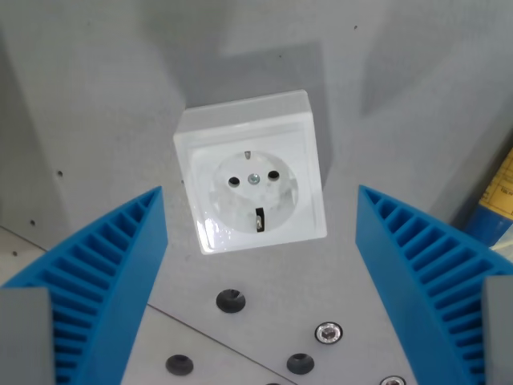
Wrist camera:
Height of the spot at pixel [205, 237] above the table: 0.046 m
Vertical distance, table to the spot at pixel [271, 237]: 0.048 m
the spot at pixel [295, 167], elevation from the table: 0.047 m
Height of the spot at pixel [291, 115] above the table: 0.041 m
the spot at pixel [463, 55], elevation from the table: 0.000 m
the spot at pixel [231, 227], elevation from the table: 0.047 m
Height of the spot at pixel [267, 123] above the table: 0.042 m
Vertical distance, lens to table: 0.247 m
